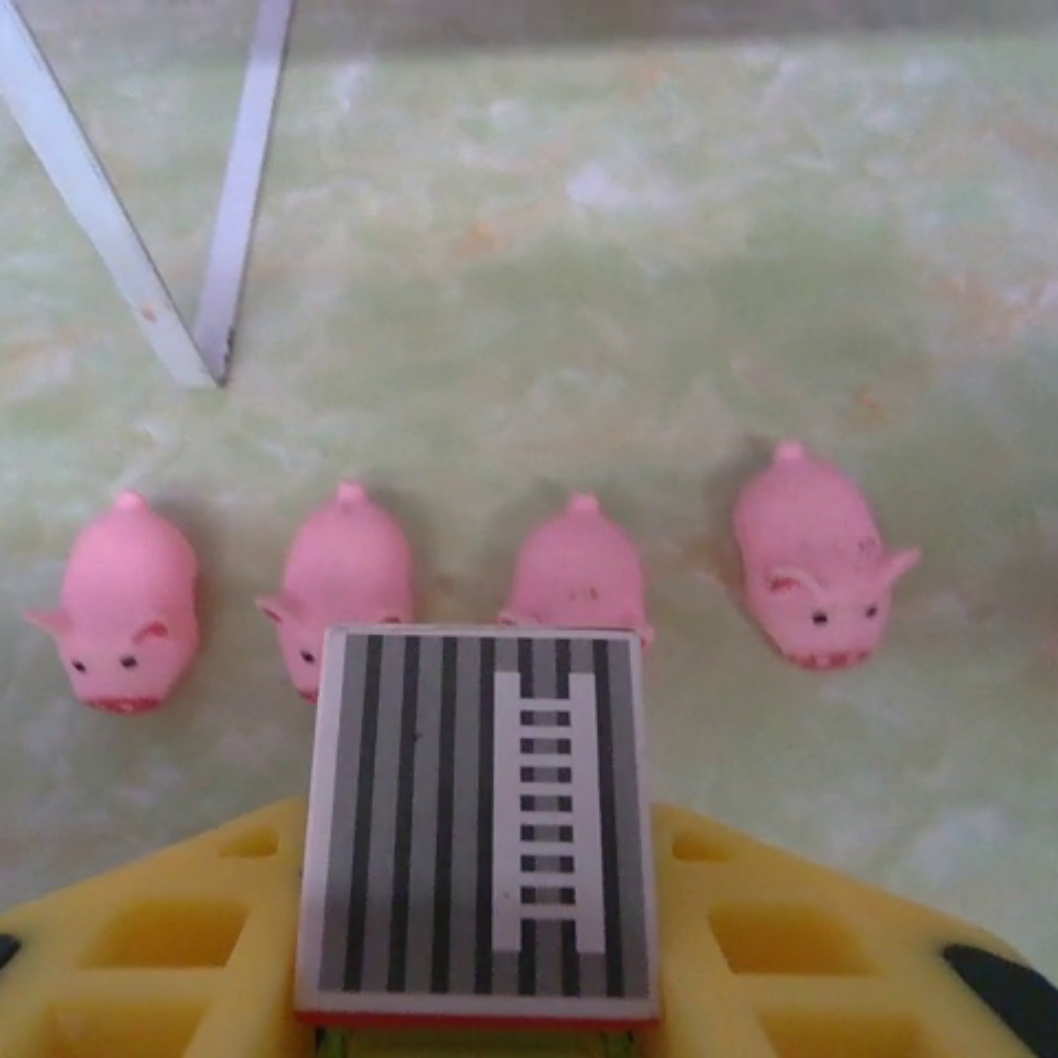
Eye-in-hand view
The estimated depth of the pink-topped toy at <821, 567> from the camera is 18.5 centimeters.
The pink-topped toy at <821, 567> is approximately 4.3 centimeters in width.
